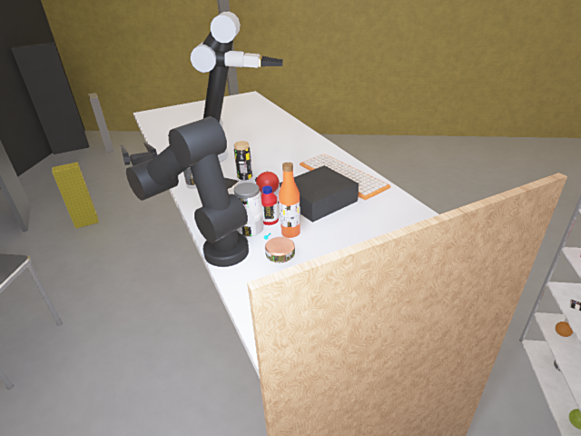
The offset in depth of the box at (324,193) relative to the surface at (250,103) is -1008 mm.
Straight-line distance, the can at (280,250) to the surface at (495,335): 668 mm.
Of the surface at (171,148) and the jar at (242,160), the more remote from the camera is the jar at (242,160).
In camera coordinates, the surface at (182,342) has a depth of 2039 mm.
